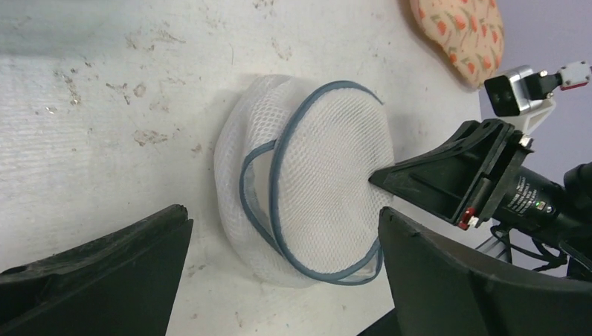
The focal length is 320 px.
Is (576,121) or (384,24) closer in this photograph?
(384,24)

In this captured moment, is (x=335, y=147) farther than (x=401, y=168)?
No

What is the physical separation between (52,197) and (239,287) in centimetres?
14.4

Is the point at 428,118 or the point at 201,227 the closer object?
the point at 201,227

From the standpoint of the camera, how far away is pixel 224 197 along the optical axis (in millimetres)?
229

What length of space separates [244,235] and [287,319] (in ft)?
0.35

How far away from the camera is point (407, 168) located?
29.6 centimetres

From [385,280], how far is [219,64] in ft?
1.00

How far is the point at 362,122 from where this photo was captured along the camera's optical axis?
0.28 meters

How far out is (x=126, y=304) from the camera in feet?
0.30

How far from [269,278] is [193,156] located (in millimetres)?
112

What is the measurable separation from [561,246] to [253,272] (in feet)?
0.92

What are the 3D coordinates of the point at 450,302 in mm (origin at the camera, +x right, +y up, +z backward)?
(38, -33, -78)

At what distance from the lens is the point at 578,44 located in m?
0.56

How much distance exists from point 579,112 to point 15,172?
2.527ft

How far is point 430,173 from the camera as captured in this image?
0.966ft

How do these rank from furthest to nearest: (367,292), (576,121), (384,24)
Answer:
(576,121) → (384,24) → (367,292)

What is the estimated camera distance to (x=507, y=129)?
10.79 inches

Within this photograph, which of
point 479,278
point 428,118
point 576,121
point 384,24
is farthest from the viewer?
point 576,121

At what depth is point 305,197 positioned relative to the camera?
244 mm

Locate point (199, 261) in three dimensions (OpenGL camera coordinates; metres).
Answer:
(-0.071, -0.069, -0.236)

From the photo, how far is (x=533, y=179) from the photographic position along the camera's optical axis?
28.7 centimetres

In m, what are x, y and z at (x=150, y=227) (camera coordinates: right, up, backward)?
(-0.050, -0.020, -0.109)
